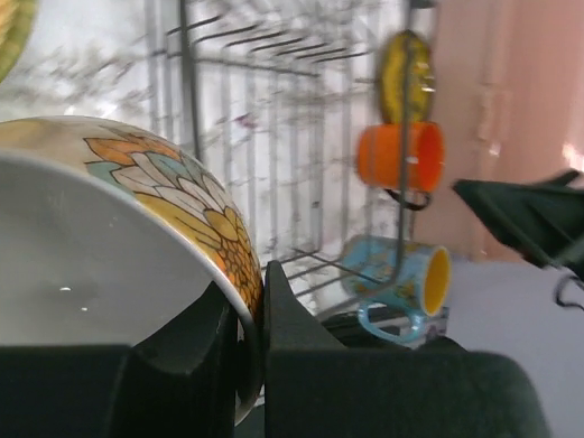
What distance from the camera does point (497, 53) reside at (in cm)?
62.5

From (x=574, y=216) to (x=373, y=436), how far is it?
0.38m

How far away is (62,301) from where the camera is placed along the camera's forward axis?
0.16 m

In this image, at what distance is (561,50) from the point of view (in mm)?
587

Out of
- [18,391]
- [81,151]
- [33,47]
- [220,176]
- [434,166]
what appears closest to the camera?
[18,391]

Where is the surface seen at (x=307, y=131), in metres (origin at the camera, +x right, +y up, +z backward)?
(0.017, 0.099, -0.496)

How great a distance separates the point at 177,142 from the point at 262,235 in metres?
0.14

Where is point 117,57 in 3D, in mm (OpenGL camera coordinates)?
(-129, 119, -315)

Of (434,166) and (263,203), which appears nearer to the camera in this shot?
(263,203)

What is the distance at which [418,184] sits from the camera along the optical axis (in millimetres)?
539

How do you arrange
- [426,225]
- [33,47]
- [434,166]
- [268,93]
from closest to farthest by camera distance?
[33,47], [268,93], [434,166], [426,225]

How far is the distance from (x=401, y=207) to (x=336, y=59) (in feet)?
0.66

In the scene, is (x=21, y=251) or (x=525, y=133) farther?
(x=525, y=133)

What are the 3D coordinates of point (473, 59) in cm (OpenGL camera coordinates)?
(26.7, 23.5, -65.1)

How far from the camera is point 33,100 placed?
275 millimetres

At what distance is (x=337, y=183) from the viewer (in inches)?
21.84

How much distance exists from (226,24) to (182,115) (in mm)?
97

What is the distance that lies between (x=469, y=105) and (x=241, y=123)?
1.291 ft

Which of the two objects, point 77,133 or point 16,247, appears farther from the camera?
point 16,247

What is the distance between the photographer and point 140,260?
15.6 centimetres

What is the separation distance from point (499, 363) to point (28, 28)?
0.26 m

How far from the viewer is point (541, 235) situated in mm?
352

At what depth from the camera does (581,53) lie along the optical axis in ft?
1.89
